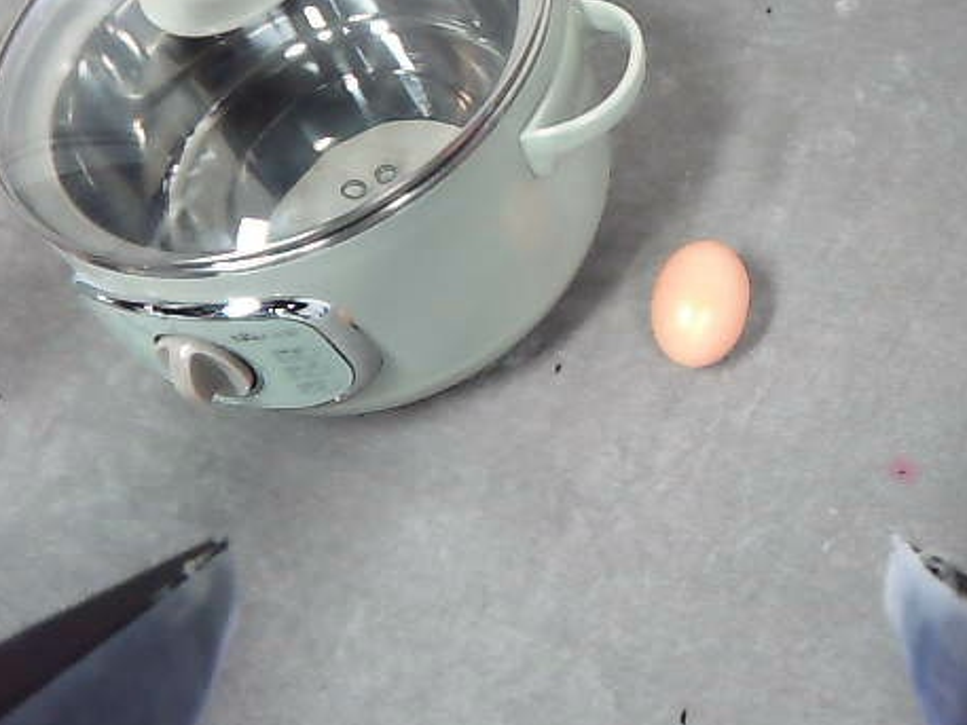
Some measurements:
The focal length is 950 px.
The pot at pixel (441, 280) and the egg at pixel (703, 303) are 11.3 centimetres apart.
The width across the egg works out to 4.3 centimetres.
